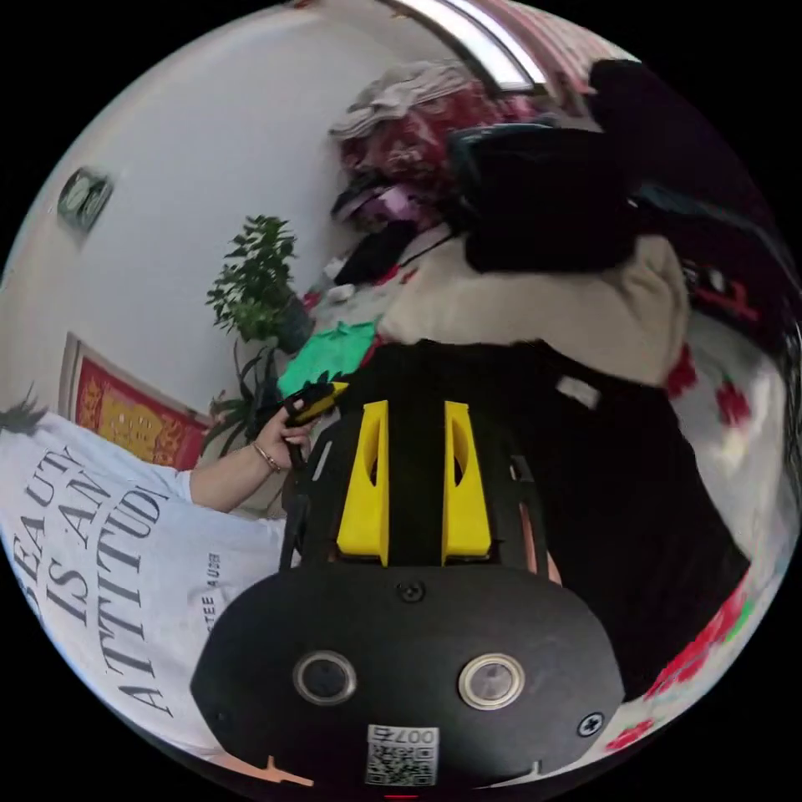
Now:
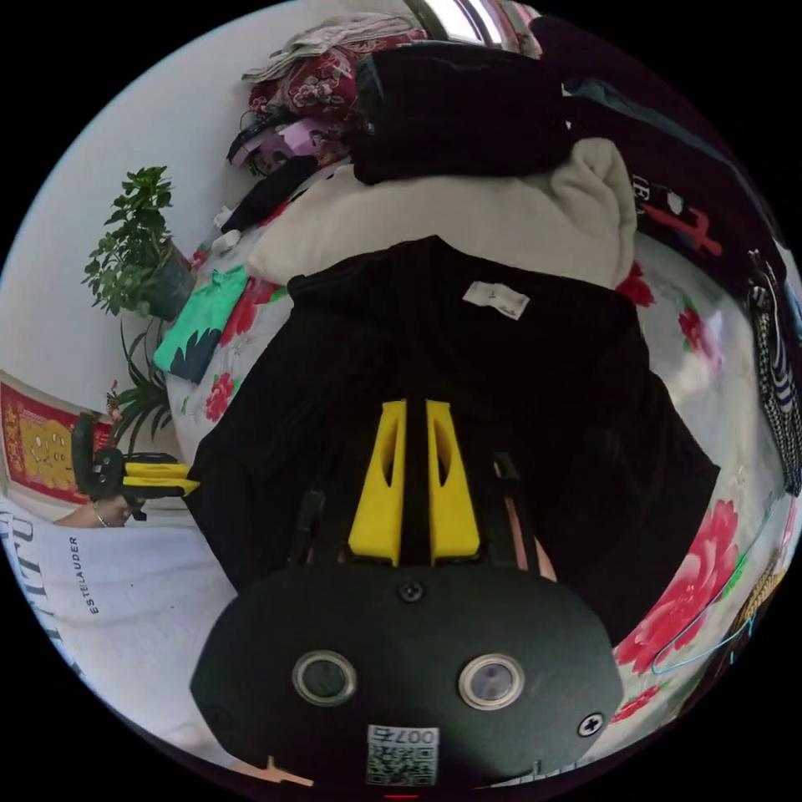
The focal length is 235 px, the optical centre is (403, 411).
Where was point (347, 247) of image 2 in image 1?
[470, 331]
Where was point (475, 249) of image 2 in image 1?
[565, 347]
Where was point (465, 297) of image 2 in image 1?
[557, 387]
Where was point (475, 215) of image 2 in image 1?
[565, 315]
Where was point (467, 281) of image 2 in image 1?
[559, 375]
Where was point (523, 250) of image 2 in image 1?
[597, 348]
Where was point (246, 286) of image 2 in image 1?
[373, 342]
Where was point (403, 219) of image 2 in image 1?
[511, 312]
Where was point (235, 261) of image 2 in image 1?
[355, 313]
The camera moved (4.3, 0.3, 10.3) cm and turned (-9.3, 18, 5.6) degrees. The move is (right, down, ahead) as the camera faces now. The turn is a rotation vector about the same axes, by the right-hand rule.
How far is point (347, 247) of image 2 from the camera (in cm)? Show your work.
Match in image 1: (470, 331)
Lens distortion: too large to triangulate
Estimated depth ≈ 22.1 cm
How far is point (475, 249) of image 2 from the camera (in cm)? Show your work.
Match in image 1: (565, 347)
Lens distortion: too large to triangulate
Estimated depth ≈ 16.7 cm
